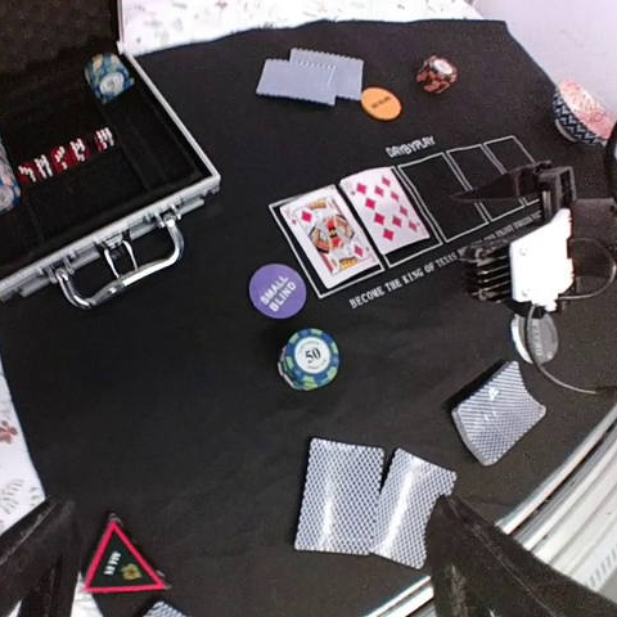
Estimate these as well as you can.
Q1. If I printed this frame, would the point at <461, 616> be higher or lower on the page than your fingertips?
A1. lower

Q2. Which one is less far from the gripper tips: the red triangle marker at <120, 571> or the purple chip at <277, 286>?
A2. red triangle marker

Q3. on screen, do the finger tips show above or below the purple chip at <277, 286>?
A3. below

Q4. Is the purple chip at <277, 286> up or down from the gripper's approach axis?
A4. down

